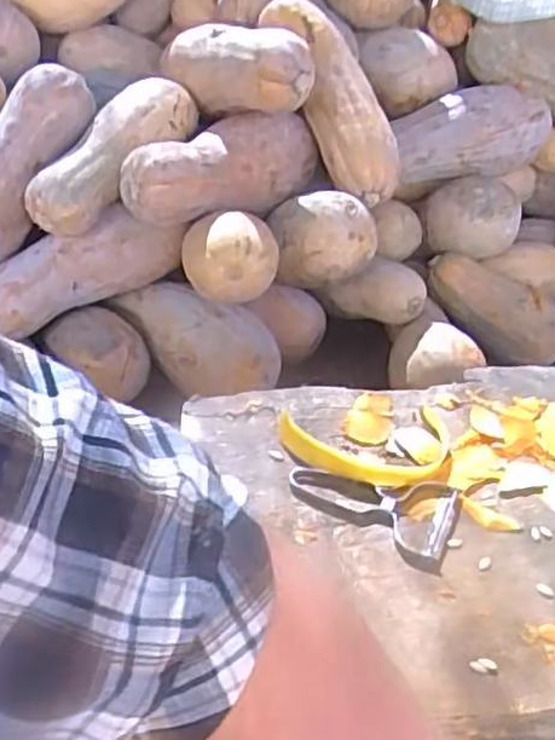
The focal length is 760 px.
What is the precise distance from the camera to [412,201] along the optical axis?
163.0cm

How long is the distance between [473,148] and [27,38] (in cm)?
85.9

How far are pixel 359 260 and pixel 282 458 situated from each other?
2.089 feet

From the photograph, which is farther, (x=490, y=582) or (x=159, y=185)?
(x=159, y=185)

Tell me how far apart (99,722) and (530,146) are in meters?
1.47

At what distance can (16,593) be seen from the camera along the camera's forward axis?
215mm

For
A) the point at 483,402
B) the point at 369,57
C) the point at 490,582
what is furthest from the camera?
the point at 369,57

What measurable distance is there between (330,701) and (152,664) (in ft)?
0.22

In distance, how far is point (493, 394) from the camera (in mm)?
848

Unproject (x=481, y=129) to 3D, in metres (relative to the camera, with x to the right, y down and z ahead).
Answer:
(0.405, -0.475, 1.482)

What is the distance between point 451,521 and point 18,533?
1.697 ft

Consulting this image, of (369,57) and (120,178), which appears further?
(369,57)

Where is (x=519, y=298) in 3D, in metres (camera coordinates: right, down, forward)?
(0.460, -0.137, 1.430)

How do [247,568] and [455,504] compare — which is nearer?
[247,568]

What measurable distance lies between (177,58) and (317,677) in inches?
50.33

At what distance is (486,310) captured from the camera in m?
1.41

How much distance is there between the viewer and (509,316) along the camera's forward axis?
1.41 metres

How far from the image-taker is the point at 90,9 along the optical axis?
1.48m

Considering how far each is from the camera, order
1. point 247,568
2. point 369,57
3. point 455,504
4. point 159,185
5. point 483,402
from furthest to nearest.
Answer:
point 369,57
point 159,185
point 483,402
point 455,504
point 247,568

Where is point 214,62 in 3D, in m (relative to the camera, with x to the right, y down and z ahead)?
(-0.104, -0.510, 1.254)

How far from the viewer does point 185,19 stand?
1544 mm

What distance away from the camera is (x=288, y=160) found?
1.31 metres

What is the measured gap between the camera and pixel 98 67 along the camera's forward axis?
141.4 cm
